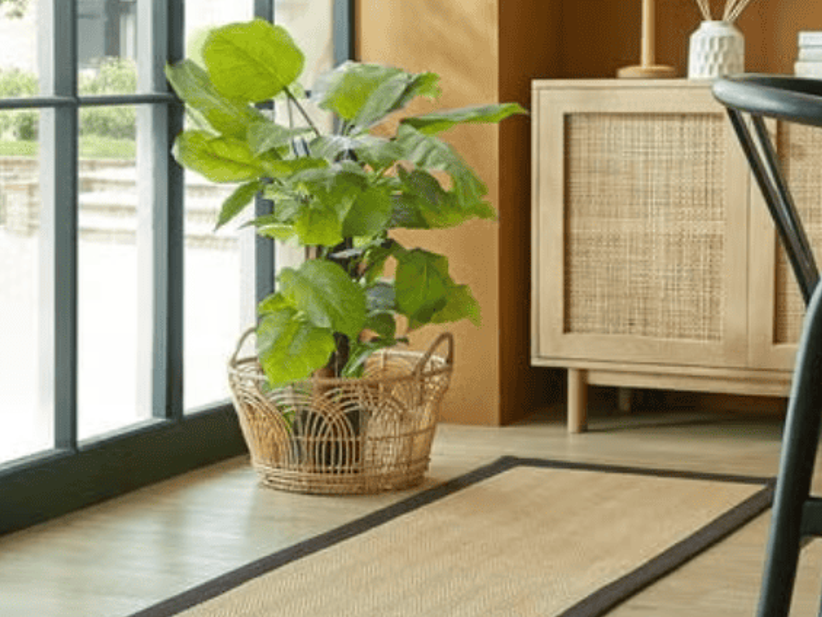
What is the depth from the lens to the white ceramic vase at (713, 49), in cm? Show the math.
Edge pixels: (715, 20), (715, 78)
True span parallel to the image plane ≈ 12.5 cm
Span in pixels = 78 - 20 = 58 px
Focal length ≈ 2360 px
Depth = focal length · true span / span in pixels = 2360 · 12.5 / 58 = 508.6 cm
